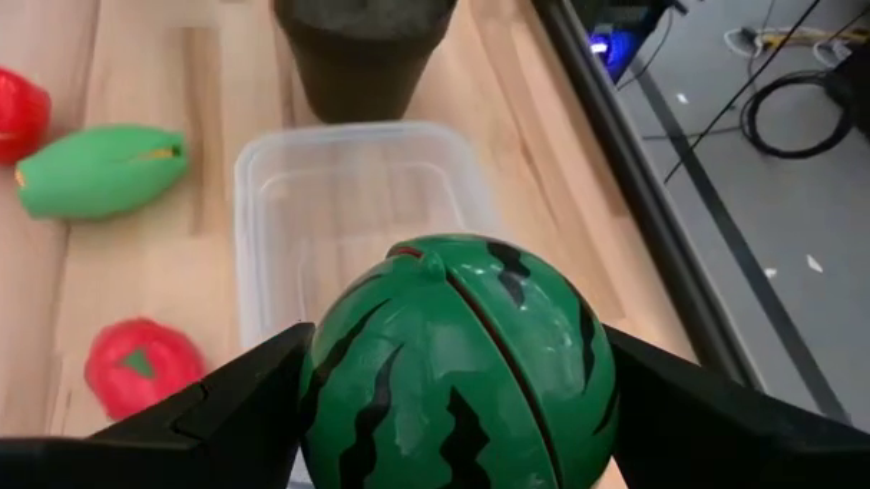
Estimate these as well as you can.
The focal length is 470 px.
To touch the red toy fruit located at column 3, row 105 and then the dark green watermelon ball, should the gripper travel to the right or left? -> right
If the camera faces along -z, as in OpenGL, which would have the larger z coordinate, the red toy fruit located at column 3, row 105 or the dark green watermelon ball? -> the dark green watermelon ball
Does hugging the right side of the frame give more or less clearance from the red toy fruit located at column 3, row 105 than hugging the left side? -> more
